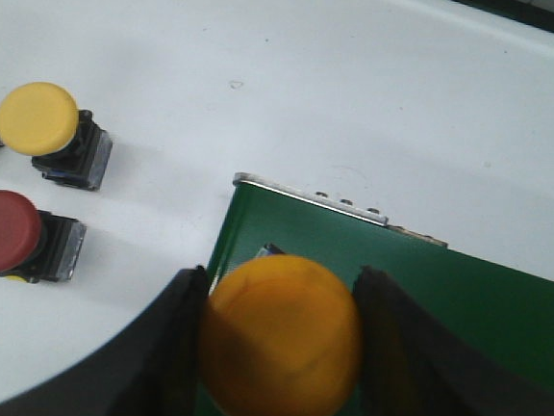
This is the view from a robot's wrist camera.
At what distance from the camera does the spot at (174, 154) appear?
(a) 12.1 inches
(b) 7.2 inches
(a)
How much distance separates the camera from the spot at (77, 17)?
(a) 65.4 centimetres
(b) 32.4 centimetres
(b)
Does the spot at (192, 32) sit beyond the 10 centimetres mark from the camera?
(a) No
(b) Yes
(b)
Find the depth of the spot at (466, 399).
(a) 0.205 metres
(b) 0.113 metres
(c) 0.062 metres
(c)
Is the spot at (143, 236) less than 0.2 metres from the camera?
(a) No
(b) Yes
(a)
